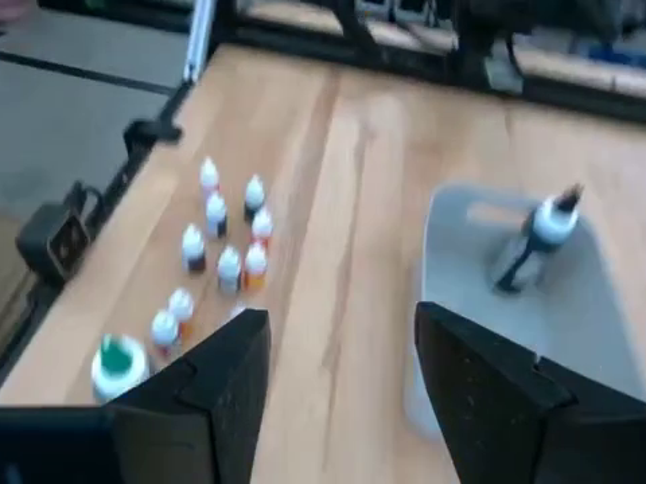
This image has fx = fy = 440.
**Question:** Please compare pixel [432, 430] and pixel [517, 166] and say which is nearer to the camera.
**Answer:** pixel [432, 430]

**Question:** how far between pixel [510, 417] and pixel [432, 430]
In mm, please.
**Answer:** 264 mm

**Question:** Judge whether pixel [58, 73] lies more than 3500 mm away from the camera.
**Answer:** nope

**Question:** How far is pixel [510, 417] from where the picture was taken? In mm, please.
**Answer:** 68 mm

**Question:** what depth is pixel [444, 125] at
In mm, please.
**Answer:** 578 mm

